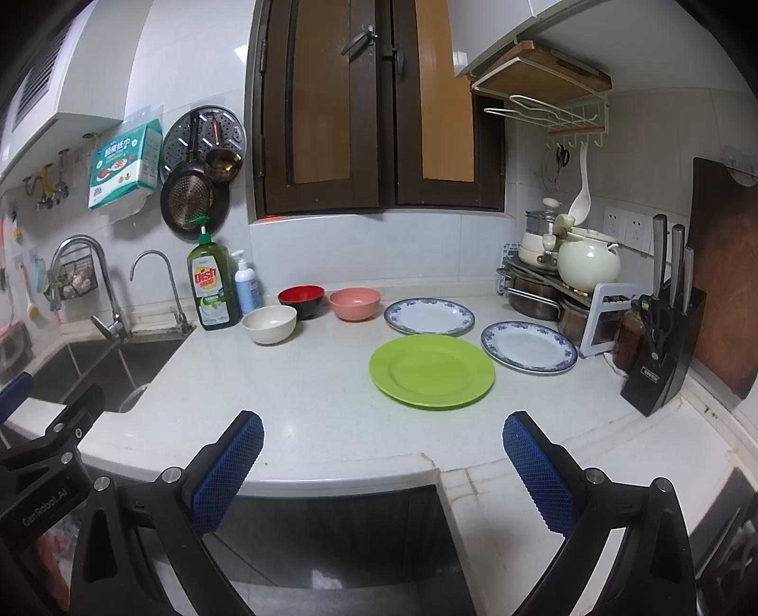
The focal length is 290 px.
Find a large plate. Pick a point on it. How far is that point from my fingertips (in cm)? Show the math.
Where the fingertips would meet: at (386, 406), depth ≈ 12.9 cm
Large plate: at (427, 371), depth ≈ 49.9 cm
Ahead = object depth - fingertip depth = 49.9 - 12.9 = 37.0 cm
Right of the fingertips ≈ 7.5 cm
Down from the fingertips ≈ 4.2 cm
Total distance = √(ahead² + right² + down²) = √(37.0² + 7.5² + 4.2²) = 38.0 cm
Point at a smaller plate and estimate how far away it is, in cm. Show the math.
Pixel: (417, 315)
Edge pixels: (383, 314), (474, 318)
Apparent size = √((474 - 383)² + (318 - 314)²) = 91 px
Physical size ≈ 21.6 cm
Depth = focal length × physical size / apparent size = 290 × 21.6 / 91 = 68.8 cm
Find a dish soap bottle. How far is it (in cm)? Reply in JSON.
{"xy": [214, 300], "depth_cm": 62.9}
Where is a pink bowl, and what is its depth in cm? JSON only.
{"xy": [343, 306], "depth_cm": 64.8}
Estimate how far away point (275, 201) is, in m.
0.707
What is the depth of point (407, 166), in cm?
72.5
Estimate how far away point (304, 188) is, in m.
0.681
